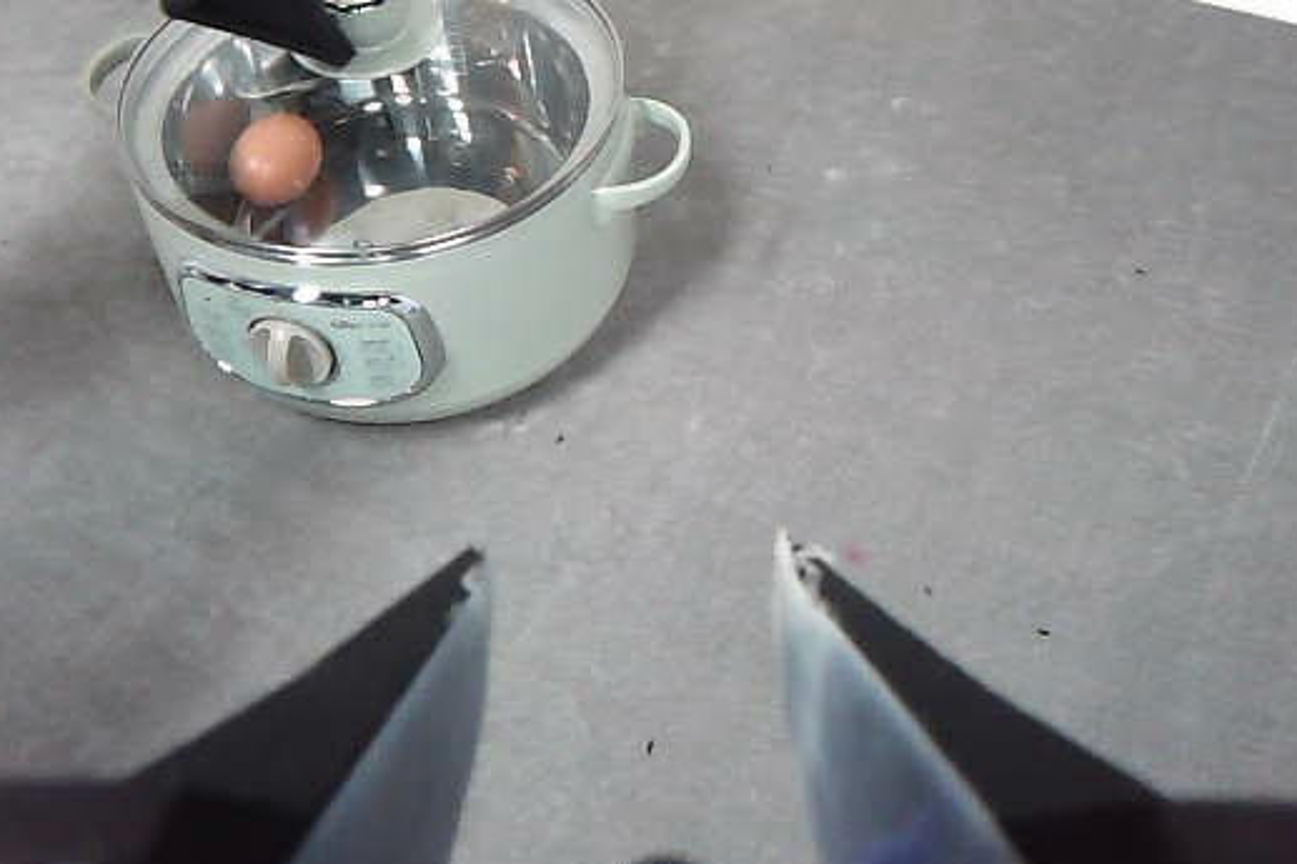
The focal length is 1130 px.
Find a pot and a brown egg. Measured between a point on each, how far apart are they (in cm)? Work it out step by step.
Pot: at (394, 266), depth ≈ 47.4 cm
Brown egg: at (276, 149), depth ≈ 58.4 cm
Offset across the image ≈ 11.0 cm
Depth offset = 58.4 − 47.4 = 11.0 cm
Distance = √(offset across the image² + depth offset²) = √(11.0² + 11.0²) = 15.6 cm
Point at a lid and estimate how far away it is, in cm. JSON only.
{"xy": [471, 103], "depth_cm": 61.4}
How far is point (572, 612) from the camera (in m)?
0.516
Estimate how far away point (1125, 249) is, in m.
0.651
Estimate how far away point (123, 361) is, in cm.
60.3
